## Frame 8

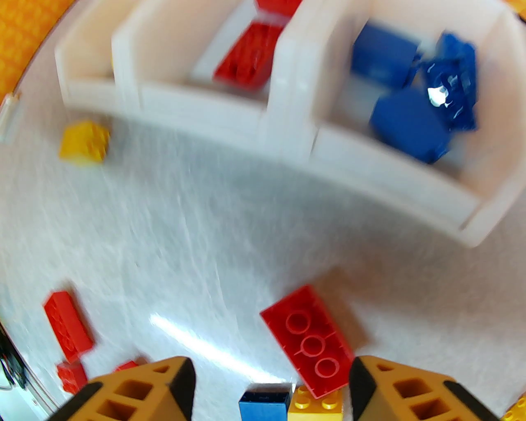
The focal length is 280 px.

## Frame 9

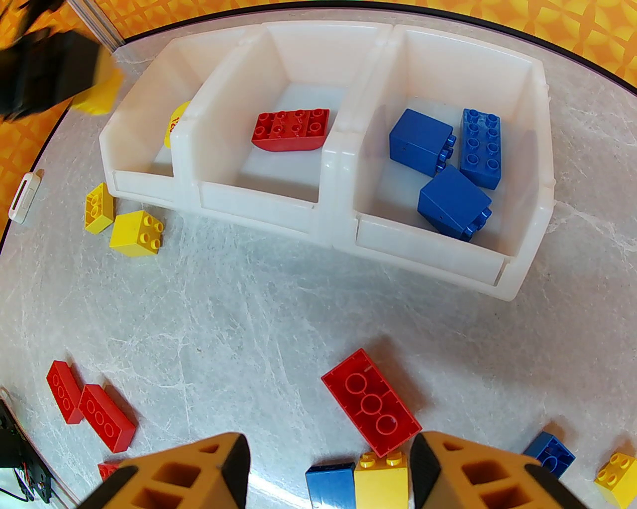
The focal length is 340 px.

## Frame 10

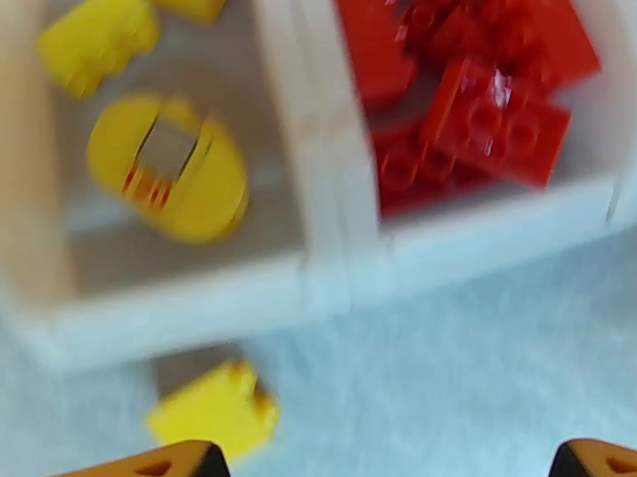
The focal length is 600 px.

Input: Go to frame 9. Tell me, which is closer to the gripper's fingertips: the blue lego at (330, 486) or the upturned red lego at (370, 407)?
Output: The upturned red lego.
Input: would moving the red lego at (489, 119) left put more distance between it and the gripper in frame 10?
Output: No.
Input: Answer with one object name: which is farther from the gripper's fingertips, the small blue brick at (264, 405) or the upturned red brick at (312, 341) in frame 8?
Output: The small blue brick.
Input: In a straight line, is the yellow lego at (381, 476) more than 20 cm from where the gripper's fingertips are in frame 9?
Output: No.
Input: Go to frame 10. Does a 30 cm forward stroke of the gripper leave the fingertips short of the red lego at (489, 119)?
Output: No.
